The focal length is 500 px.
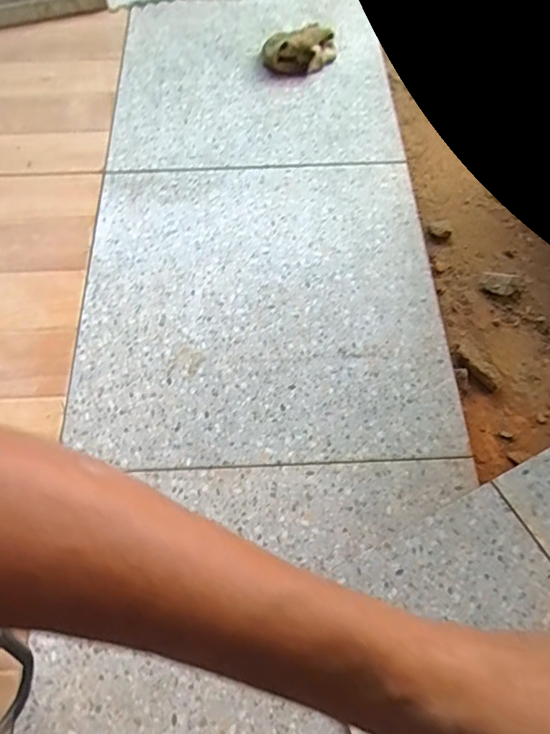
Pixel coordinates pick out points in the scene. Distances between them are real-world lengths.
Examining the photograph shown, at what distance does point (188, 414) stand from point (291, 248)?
29.4cm

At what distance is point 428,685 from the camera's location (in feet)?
0.60

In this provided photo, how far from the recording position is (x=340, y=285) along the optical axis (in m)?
0.71

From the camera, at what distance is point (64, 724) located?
1.560 feet

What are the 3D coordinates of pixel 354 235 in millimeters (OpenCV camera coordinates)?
(120, -197, 750)

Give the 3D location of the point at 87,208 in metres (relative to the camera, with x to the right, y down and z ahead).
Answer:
(-0.288, -0.243, 0.765)

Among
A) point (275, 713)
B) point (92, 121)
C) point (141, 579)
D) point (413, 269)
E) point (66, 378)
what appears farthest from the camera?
point (92, 121)

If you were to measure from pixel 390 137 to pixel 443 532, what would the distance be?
651 millimetres

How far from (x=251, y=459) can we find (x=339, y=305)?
24.9cm

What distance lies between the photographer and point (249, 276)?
71.5 cm

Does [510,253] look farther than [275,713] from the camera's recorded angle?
Yes

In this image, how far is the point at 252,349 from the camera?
65.8 cm

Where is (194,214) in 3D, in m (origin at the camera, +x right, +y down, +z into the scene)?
(-0.125, -0.236, 0.772)

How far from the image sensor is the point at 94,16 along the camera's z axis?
1034 mm

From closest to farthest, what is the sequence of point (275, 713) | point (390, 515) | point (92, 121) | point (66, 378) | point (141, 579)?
point (141, 579)
point (275, 713)
point (390, 515)
point (66, 378)
point (92, 121)

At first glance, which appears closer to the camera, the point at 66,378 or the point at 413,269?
the point at 66,378

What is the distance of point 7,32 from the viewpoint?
104.7cm

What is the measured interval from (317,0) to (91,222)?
0.75 metres

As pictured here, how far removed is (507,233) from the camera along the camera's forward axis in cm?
78.4

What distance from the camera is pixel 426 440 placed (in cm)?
60.2

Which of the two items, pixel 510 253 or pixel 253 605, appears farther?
pixel 510 253

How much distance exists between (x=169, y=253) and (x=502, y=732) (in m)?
0.67

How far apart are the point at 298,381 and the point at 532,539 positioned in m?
0.31
